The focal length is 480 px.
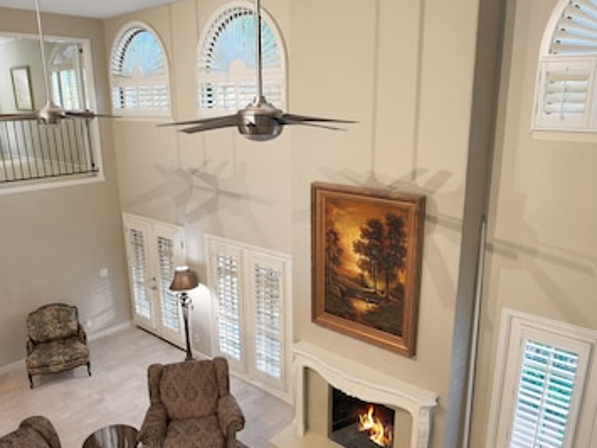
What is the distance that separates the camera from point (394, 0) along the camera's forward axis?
3.83 metres

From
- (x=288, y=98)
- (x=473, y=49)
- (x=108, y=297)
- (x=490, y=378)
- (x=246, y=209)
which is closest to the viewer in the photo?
(x=473, y=49)

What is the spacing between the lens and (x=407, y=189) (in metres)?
4.06

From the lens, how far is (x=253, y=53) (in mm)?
5782

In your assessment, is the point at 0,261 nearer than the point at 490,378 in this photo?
No

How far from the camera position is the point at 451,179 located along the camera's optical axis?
3791mm

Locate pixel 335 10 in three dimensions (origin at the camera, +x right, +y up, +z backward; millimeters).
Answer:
(329, 1843, -4195)

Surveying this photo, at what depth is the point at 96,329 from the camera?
7944 millimetres

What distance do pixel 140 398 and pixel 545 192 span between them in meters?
5.44

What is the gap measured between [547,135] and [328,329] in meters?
2.66

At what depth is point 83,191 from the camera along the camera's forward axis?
7.51 metres

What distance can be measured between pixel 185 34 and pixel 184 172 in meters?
1.80

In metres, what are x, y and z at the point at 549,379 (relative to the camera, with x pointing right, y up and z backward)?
(2.11, -1.31, -3.98)

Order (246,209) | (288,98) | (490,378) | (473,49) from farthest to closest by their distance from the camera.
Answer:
(246,209) → (288,98) → (490,378) → (473,49)

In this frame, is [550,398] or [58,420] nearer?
[550,398]

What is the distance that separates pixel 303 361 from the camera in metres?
5.01

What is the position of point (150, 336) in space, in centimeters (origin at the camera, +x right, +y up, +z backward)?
(-241, -184, -802)

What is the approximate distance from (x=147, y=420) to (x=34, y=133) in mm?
6393

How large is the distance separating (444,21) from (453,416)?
3.36 metres

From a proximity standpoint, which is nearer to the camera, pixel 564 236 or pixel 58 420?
pixel 564 236

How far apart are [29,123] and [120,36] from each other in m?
3.27

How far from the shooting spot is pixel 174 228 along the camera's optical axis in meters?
7.17

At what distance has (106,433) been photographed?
4923 mm
